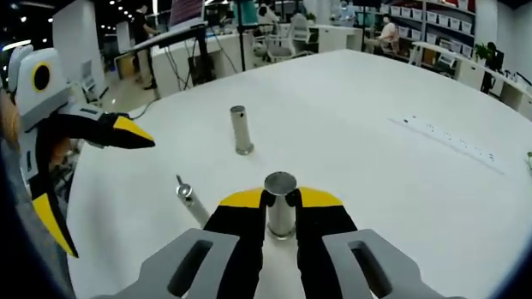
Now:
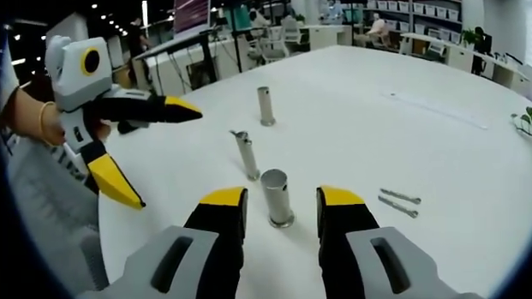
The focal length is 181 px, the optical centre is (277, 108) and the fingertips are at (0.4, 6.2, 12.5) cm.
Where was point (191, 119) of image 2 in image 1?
[143, 146]
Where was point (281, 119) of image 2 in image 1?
[261, 144]
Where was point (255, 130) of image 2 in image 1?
[227, 159]
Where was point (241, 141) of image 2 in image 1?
[183, 199]
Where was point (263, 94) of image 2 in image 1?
[237, 117]
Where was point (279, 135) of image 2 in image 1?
[256, 166]
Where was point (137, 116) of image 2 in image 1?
[90, 137]
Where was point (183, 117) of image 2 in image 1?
[135, 144]
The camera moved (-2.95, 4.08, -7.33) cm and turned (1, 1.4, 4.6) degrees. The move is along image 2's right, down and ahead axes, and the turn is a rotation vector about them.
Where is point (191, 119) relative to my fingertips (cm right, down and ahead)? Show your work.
Same point in image 1: (143, 146)
Lens distortion: too large to triangulate
Depth ≈ 18.9 cm
Right of the camera ≈ -9.7 cm
Down from the camera ≈ 1.3 cm
Offset = (right, down, depth) - fingertips = (-9.7, 1.3, 18.9) - (0.4, 6.2, 12.5) = (-10.1, -4.9, 6.4) cm
Between the fingers? no
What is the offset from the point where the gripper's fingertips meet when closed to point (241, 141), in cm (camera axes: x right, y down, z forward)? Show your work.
Same point in image 1: (183, 199)
Lens distortion: too large to triangulate
Depth ≈ 17.7 cm
Right of the camera ≈ -3.6 cm
Down from the camera ≈ 3.4 cm
Offset = (right, down, depth) - fingertips = (-3.6, 3.4, 17.7) - (0.4, 6.2, 12.5) = (-4.0, -2.8, 5.2) cm
Between the fingers? no
